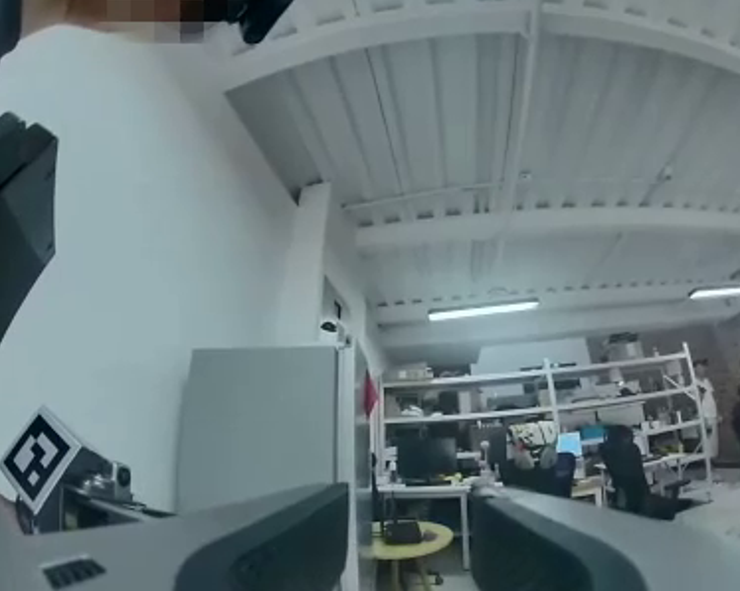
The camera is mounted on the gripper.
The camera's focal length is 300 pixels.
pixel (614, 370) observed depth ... 283.1 centimetres.
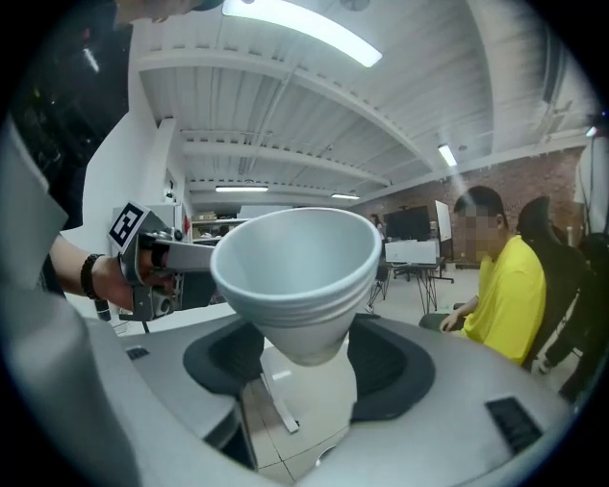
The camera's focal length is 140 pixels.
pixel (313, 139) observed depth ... 226.3 centimetres.
